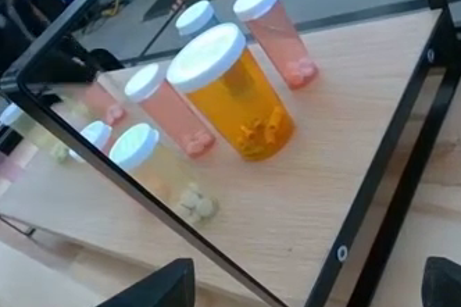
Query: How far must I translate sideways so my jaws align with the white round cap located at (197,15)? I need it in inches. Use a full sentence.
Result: With respect to the gripper tips, the lateral displacement of the white round cap located at (197,15) is 2 inches to the left.
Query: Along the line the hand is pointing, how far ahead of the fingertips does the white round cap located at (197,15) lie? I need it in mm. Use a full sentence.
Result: For the fingertips to be even with the white round cap located at (197,15), the arm must advance 180 millimeters.
